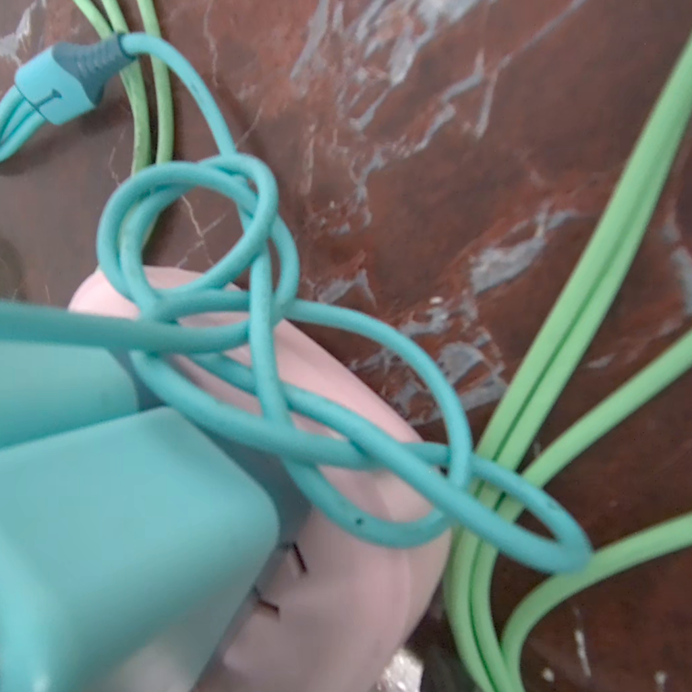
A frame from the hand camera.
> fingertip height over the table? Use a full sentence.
The fingertips are 2.1 cm off the table.
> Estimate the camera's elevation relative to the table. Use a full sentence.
The lens's height over the table is 9.1 cm.
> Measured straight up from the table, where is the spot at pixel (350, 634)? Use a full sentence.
Relative to the table, the height of the spot at pixel (350, 634) is 2.6 cm.
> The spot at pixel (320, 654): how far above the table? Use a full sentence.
Measured up from the table, the spot at pixel (320, 654) is at 2.7 cm.
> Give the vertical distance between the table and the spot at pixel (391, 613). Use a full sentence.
The spot at pixel (391, 613) is 2.2 cm above the table.
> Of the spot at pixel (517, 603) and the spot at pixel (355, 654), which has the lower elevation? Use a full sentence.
Of the spot at pixel (517, 603) and the spot at pixel (355, 654), the spot at pixel (517, 603) is lower.
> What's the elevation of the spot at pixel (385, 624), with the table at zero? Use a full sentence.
Relative to the table, the height of the spot at pixel (385, 624) is 2.3 cm.
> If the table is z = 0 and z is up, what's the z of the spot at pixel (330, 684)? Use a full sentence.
The spot at pixel (330, 684) is 2.7 cm above the table.
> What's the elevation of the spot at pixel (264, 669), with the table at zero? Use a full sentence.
Relative to the table, the height of the spot at pixel (264, 669) is 3.0 cm.
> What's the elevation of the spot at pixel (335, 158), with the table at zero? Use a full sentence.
Measured up from the table, the spot at pixel (335, 158) is at 0.0 cm.
